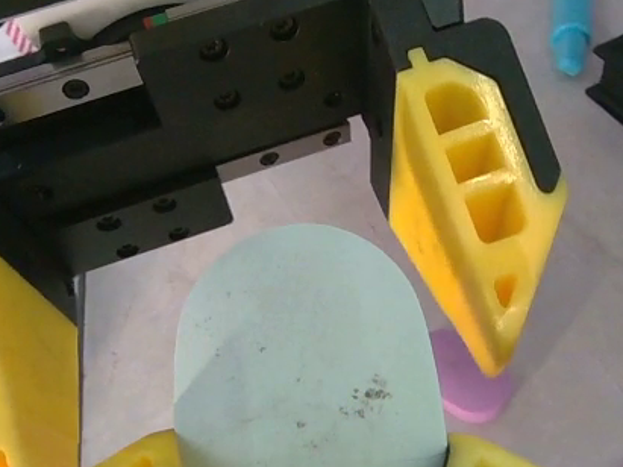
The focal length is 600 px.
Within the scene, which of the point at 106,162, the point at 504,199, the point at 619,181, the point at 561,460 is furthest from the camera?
the point at 619,181

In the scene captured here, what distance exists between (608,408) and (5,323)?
0.324 meters

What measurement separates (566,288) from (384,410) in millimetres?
333

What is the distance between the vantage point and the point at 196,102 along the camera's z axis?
0.464ft

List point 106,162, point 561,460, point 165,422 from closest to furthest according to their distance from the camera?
point 106,162
point 561,460
point 165,422

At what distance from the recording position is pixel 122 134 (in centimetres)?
14.3

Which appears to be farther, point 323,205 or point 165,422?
point 323,205

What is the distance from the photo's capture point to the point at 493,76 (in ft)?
0.407

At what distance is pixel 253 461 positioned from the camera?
0.273ft

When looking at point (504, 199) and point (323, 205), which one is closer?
point (504, 199)

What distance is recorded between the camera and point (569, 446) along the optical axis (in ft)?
1.062

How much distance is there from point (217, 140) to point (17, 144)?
0.047 metres

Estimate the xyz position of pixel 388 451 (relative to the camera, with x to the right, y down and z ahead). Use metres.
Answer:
(0.011, 0.030, 0.082)

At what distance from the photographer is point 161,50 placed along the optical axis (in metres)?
0.128

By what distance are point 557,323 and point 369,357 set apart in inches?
12.48

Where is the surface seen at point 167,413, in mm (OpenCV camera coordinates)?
(-95, 118, 387)

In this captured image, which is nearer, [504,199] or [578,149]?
[504,199]

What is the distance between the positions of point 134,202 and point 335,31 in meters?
0.067

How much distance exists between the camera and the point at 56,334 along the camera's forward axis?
5.36 inches

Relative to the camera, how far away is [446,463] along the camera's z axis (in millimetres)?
82

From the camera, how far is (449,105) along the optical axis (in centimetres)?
12.7

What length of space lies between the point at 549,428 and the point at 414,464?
28.8 cm

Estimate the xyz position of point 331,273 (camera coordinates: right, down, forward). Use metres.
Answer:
(0.003, 0.006, 0.094)
